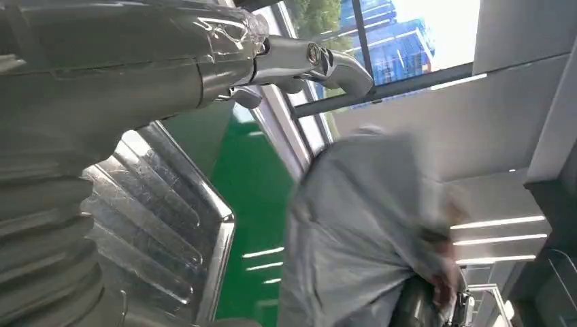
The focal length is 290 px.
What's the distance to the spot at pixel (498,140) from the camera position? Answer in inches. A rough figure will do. About 110 in from the camera.
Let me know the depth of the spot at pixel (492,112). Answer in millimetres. Around 2622 mm.
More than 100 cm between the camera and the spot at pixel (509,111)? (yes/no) yes
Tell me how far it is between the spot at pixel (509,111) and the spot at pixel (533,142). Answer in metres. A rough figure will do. About 0.46 m, straight-line.
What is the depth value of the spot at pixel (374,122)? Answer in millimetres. About 2891 mm.
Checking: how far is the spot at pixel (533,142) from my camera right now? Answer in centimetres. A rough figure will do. Roughly 274 cm from the viewpoint.
